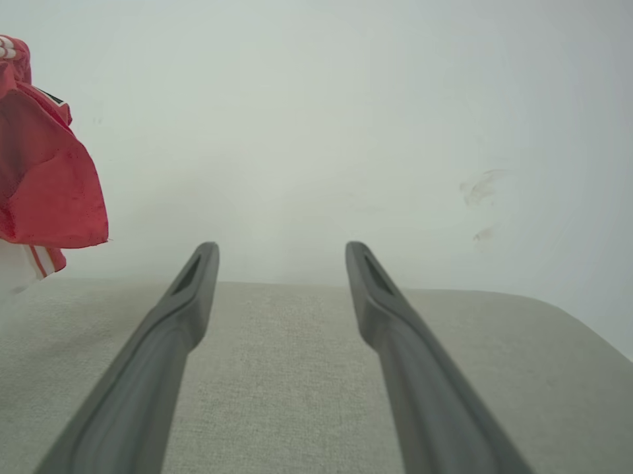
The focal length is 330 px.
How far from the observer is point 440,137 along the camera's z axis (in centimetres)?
60.1

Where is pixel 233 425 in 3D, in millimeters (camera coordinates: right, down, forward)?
(-66, 153, 253)

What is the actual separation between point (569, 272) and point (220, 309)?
695mm

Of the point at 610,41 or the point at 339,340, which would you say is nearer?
the point at 339,340

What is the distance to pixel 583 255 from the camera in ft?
2.229

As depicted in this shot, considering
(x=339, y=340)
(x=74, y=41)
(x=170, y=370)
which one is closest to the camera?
(x=170, y=370)

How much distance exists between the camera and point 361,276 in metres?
0.091

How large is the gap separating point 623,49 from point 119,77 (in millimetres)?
878

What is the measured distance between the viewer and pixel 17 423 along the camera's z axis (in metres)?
0.235

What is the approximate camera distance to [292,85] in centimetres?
56.8

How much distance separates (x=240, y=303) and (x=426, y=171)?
16.50 inches

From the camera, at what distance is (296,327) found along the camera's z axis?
37.9cm

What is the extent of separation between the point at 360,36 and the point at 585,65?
38.1 centimetres

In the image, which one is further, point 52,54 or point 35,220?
point 52,54

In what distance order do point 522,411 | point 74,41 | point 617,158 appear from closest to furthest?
point 522,411, point 74,41, point 617,158

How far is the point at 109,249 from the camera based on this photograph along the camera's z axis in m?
0.665

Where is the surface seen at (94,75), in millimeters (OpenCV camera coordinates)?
(-417, -307, 554)

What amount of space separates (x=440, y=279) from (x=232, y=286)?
0.438 meters

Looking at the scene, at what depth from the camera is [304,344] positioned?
1.152ft

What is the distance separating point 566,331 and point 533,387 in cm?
14.3

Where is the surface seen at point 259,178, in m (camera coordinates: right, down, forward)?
(-0.112, -0.115, 0.622)

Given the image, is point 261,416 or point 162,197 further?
point 162,197

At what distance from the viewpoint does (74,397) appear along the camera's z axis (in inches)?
10.40
